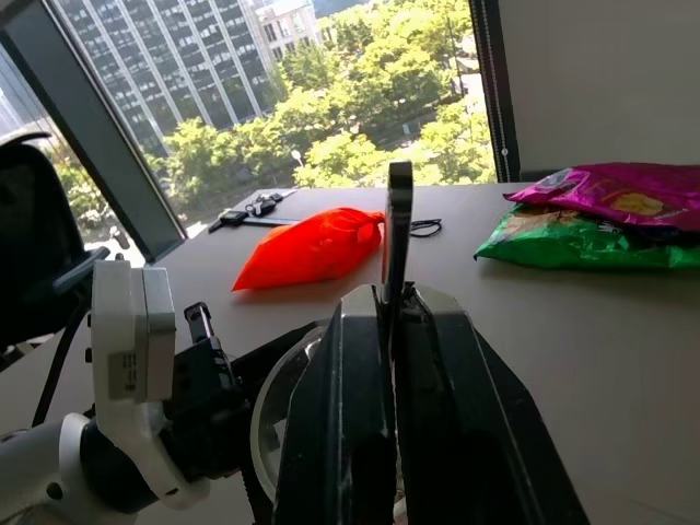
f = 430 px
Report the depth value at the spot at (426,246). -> The spot at (426,246) sits about 0.510 meters away.
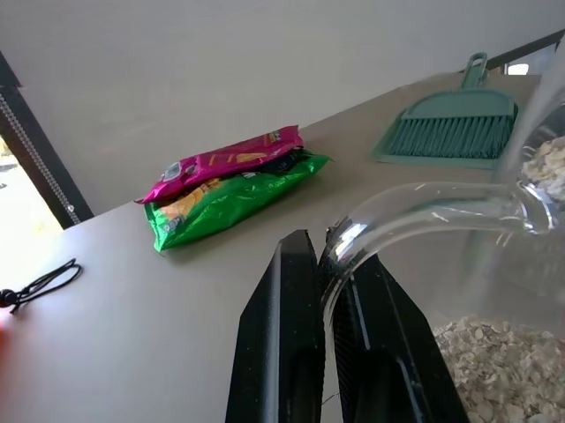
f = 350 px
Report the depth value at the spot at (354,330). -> The spot at (354,330) sits about 0.063 meters away.
